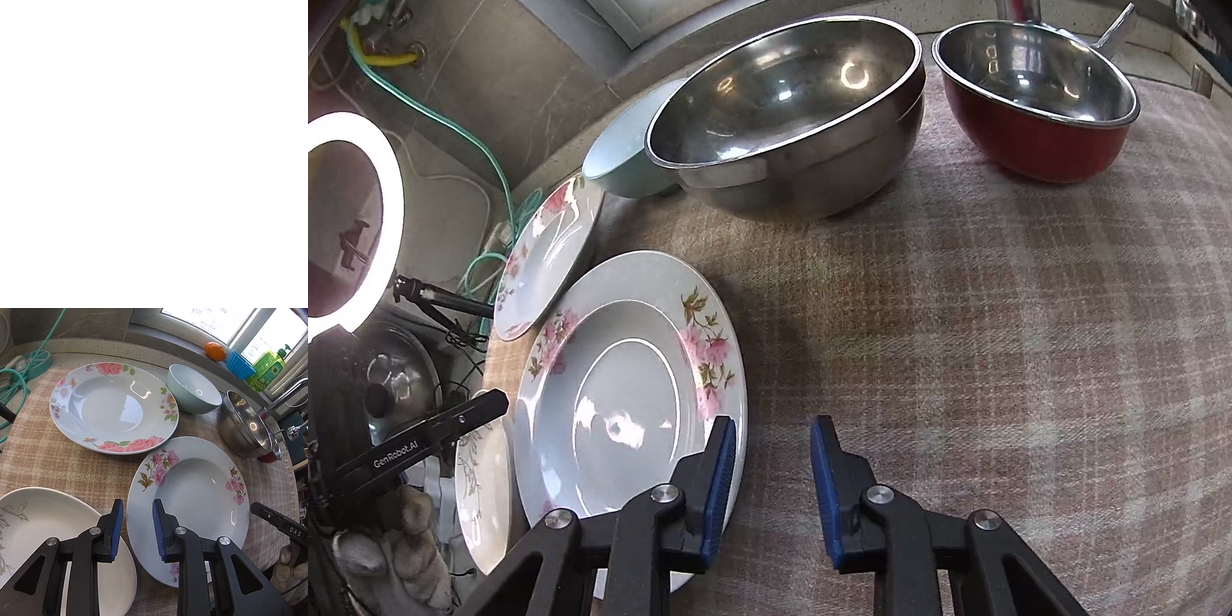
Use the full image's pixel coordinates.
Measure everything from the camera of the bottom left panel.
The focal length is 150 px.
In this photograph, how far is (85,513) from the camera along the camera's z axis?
0.390 feet

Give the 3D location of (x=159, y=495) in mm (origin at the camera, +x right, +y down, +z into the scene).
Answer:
(7, 39, 166)

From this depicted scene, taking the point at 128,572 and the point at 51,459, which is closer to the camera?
the point at 128,572

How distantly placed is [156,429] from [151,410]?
0.044 meters

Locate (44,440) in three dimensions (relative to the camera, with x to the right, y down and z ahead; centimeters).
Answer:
(-13.9, -2.9, 14.7)

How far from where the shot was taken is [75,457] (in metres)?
0.157

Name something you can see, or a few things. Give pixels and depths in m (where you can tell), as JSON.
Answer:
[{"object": "green hose", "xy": [5, 386]}, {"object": "blue cup", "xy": [240, 364], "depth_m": 0.340}, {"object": "tap", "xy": [285, 395]}, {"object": "white leaf-pattern plate", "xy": [50, 535]}, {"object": "rose-rimmed plate", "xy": [112, 409], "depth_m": 0.200}, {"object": "green soap bottle", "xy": [269, 371]}]

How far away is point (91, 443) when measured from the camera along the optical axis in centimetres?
14.1

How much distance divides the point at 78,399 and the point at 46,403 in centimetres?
5.7

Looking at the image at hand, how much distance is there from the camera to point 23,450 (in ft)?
0.427

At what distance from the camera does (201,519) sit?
0.604 feet

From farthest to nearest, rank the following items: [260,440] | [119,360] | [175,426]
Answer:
[119,360], [260,440], [175,426]

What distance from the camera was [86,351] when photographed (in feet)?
0.929

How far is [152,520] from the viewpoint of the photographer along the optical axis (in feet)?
0.472

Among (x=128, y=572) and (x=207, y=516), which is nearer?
(x=128, y=572)

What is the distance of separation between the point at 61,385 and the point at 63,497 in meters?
0.152

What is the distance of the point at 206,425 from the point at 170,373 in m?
0.122

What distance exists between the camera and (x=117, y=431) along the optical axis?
0.187m
